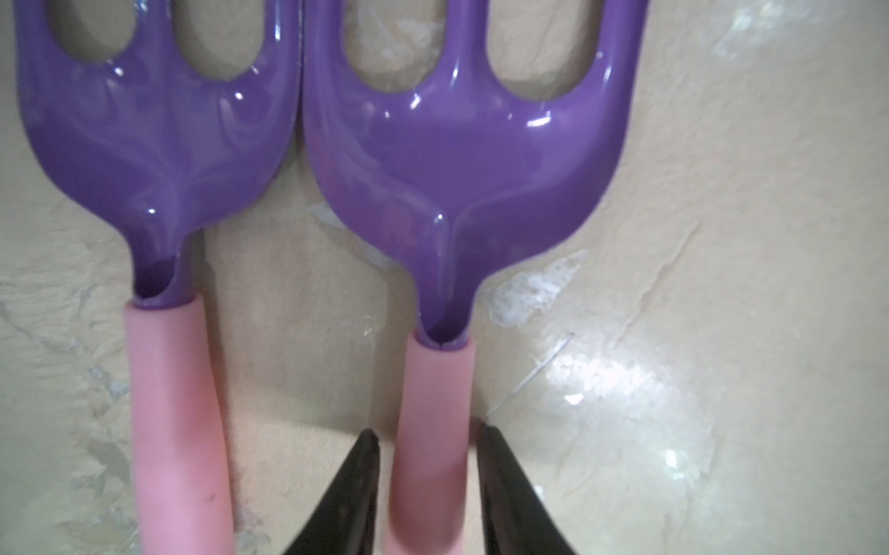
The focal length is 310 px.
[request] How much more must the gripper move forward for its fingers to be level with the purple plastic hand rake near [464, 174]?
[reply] 0.011 m
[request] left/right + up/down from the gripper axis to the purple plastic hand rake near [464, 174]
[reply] 0.007 m to the right / 0.074 m up
